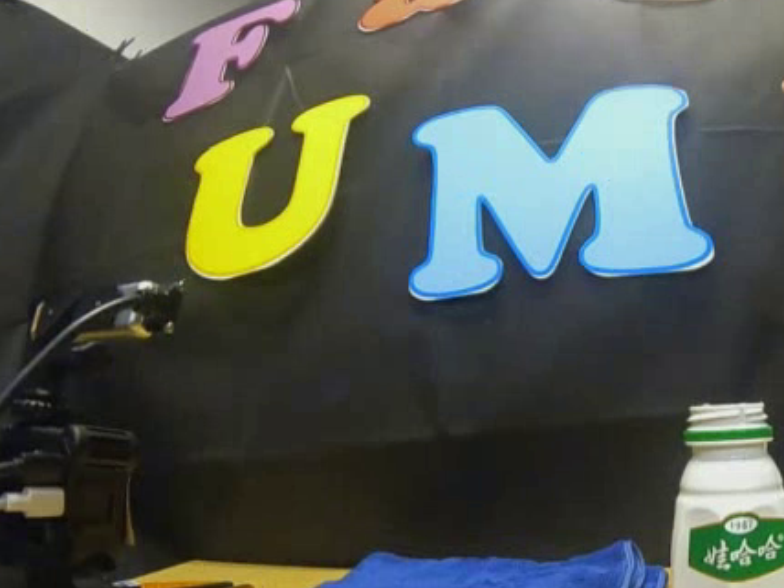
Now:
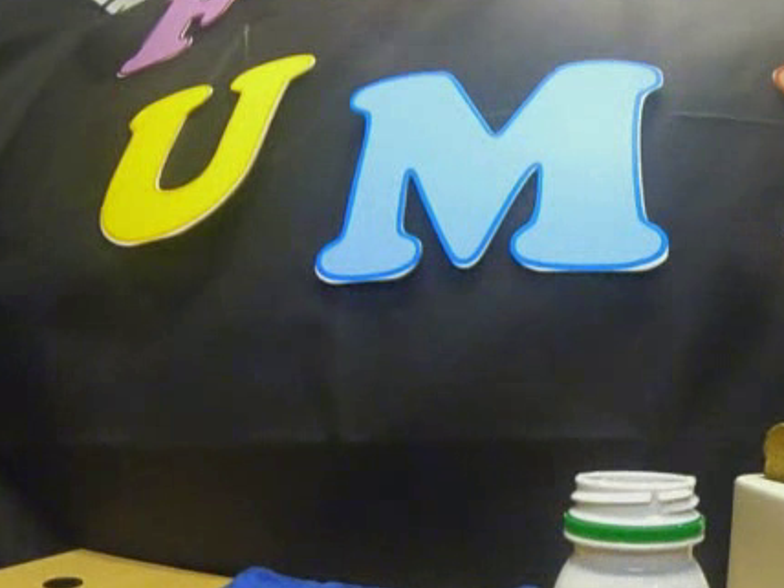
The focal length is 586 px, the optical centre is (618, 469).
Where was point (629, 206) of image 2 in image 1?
[675, 214]
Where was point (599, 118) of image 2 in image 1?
[639, 139]
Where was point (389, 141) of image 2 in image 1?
[456, 172]
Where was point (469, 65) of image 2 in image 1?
[513, 97]
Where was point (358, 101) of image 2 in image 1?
[420, 137]
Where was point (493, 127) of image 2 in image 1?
[548, 153]
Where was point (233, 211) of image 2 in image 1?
[320, 242]
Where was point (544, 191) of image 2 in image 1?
[602, 207]
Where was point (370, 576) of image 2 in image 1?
[483, 549]
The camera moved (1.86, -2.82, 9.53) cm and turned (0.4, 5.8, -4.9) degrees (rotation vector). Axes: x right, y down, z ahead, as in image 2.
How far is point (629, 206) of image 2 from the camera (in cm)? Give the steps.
Same point in image 1: (675, 214)
Lens distortion: too large to triangulate
Depth by eye ≈ 50.6 cm
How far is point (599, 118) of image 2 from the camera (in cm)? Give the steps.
Same point in image 1: (639, 139)
Lens distortion: too large to triangulate
Depth by eye ≈ 49.8 cm
